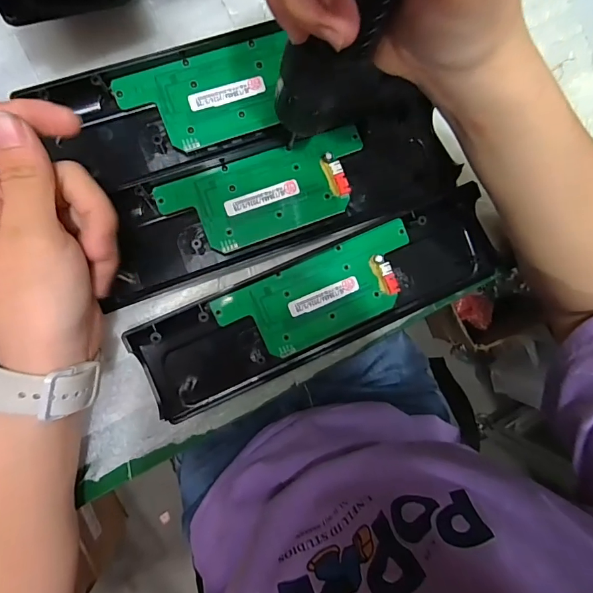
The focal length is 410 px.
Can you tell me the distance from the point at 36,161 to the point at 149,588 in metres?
1.157

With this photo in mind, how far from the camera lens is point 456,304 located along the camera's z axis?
3.171 feet

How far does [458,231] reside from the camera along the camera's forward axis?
0.294 metres

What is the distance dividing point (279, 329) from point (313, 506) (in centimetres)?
14.4

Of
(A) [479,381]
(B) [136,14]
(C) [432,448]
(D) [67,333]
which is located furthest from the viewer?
(A) [479,381]

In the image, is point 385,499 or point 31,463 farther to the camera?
point 385,499

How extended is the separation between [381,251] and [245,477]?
0.842ft

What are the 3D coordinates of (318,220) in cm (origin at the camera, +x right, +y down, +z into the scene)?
(1.5, -5.0, 26.9)

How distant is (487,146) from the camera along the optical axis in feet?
0.633

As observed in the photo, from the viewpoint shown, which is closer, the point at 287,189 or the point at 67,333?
the point at 67,333

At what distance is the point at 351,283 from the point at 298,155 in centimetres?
9.1

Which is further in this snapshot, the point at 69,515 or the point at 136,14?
the point at 136,14

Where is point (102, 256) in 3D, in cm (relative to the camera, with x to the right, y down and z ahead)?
(-9.3, -1.9, 19.7)

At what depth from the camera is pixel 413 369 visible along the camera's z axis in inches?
19.01

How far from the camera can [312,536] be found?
0.936ft

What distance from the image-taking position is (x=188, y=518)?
1.446 feet

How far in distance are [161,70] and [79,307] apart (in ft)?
0.531

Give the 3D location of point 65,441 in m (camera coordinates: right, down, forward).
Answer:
(-0.120, 0.075, 0.214)

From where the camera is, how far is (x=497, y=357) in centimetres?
102.5

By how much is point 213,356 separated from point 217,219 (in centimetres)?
9.0

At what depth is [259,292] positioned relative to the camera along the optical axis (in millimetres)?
266

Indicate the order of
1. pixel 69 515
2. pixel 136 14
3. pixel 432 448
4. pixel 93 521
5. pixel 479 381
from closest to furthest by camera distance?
pixel 69 515 → pixel 136 14 → pixel 432 448 → pixel 93 521 → pixel 479 381

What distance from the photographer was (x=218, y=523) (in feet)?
1.335
